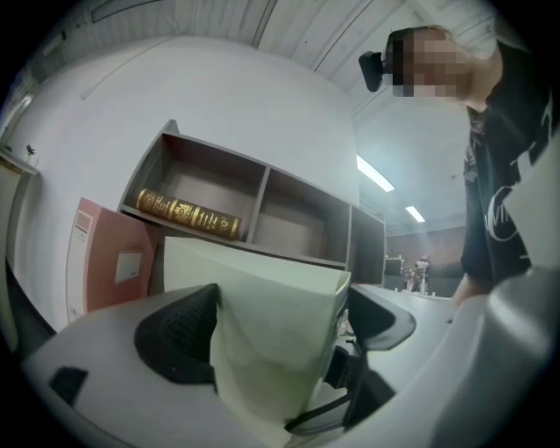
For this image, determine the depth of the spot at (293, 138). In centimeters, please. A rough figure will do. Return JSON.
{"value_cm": 57}
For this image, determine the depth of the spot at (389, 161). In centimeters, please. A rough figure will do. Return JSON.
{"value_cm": 178}
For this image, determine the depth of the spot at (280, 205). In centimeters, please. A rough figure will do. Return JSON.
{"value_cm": 48}
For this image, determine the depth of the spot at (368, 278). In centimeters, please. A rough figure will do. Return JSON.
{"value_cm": 51}
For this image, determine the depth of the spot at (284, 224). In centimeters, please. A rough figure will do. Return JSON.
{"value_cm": 47}
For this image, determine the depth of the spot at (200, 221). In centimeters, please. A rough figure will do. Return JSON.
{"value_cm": 23}
